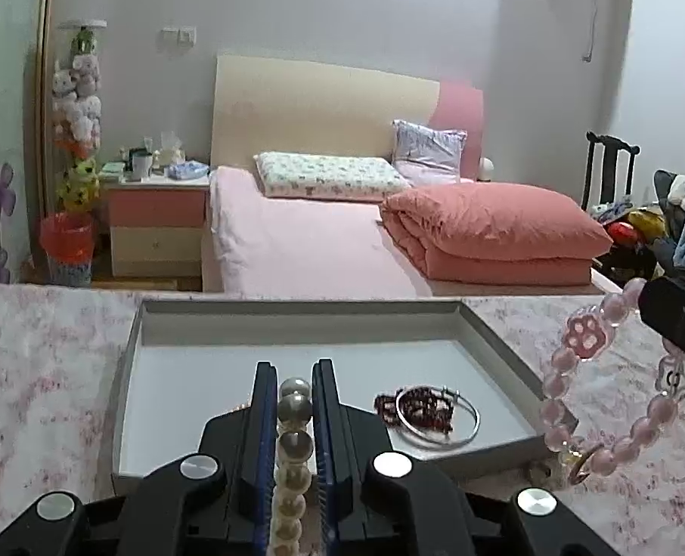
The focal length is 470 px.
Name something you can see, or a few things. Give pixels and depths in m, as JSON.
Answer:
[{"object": "tray", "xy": [491, 353], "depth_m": 0.434}]

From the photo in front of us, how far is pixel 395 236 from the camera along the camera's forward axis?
1.646m

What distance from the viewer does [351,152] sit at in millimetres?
2342

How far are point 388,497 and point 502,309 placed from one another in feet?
1.745

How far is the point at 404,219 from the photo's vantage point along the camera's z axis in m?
1.606

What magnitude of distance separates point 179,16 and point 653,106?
2857 millimetres

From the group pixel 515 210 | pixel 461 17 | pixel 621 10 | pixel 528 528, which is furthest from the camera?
pixel 621 10

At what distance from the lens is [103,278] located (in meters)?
1.951

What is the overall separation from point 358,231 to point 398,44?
1241 mm

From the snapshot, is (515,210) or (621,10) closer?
(515,210)

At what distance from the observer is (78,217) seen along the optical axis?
188.0 centimetres

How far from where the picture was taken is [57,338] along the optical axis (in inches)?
14.45

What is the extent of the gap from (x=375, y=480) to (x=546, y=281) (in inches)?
60.35

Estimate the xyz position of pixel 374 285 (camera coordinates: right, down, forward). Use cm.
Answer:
(9.0, 2.2, 130.5)

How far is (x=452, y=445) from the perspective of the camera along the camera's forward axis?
13.08 inches

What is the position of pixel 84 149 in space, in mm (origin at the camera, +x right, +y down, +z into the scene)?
(-1172, -589, 1845)

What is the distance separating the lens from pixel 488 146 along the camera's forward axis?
2.651m

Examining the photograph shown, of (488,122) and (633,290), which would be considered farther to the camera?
(488,122)
